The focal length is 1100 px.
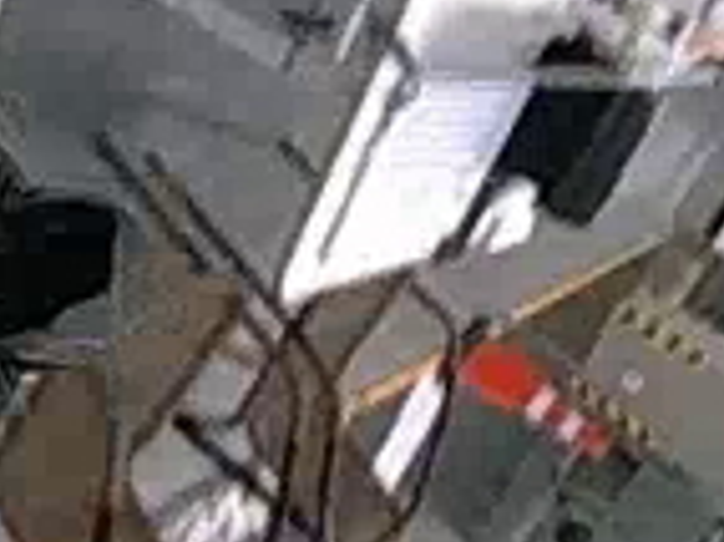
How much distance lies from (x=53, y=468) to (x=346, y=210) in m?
0.72

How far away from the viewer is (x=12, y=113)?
1.76 m

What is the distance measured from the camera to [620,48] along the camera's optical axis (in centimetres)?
143.7

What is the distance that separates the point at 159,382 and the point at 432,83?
80.7 centimetres

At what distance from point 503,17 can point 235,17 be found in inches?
12.06

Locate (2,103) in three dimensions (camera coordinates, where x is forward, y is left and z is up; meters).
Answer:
(1.729, 0.564, 0.262)

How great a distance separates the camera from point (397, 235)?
134.3 centimetres

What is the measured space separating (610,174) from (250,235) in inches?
52.87

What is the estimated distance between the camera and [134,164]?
2.10 metres

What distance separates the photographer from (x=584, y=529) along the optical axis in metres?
9.49

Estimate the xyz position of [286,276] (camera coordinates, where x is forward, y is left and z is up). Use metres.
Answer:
(1.169, 0.080, -0.006)

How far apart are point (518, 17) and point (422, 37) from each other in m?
0.23

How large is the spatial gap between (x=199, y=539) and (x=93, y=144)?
1867mm

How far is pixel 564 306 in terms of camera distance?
6897 mm

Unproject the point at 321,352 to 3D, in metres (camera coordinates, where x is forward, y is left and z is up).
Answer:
(2.136, 0.078, -0.159)

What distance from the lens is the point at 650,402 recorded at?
7.91m

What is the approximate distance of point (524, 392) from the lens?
4832mm

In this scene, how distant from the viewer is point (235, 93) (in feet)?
7.39
